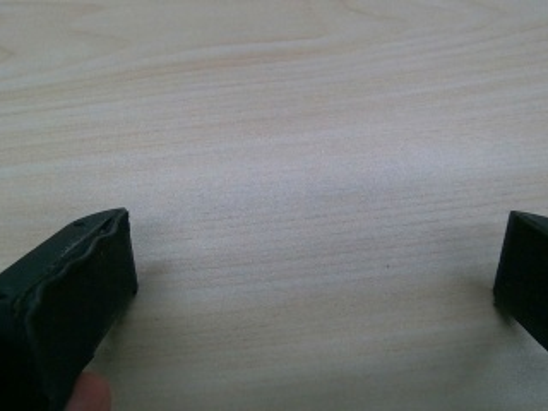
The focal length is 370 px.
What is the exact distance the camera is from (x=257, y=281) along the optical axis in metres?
0.10

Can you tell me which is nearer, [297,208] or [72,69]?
[297,208]

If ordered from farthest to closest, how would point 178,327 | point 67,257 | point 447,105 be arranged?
point 447,105, point 178,327, point 67,257

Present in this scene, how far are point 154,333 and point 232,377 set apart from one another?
0.076ft

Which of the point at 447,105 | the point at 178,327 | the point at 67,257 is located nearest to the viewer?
the point at 67,257

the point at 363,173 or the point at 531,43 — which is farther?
the point at 531,43

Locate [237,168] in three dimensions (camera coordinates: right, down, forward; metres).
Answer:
(-0.011, -0.011, 0.117)

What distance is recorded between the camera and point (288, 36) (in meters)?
0.14

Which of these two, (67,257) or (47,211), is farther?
(47,211)

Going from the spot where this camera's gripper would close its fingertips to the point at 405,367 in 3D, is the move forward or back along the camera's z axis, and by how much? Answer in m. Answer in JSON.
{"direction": "back", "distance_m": 0.020}

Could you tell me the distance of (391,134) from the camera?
0.12 metres

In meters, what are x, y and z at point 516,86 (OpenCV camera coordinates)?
(0.084, -0.041, 0.126)

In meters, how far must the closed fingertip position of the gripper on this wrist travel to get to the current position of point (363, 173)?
0.02

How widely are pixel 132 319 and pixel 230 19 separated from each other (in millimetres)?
114

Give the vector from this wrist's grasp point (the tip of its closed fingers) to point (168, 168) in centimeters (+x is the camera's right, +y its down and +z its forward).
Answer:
(-4.5, -1.9, 0.4)

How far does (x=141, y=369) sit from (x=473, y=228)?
97mm

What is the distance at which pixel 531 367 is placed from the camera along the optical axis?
8.6cm

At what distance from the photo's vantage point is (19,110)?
128mm

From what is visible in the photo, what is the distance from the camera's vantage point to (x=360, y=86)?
12.8 centimetres

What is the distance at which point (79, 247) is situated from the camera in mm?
70

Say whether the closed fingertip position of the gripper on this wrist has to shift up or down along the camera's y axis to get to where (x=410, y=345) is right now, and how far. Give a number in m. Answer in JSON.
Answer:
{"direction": "down", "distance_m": 0.029}

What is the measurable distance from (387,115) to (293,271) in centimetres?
6.1

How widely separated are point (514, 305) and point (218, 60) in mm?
118

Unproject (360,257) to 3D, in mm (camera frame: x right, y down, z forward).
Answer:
(25, 15, 105)

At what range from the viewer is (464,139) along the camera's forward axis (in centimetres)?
11.8

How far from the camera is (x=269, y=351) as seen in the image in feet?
0.31

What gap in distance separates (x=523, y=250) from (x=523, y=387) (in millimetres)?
37
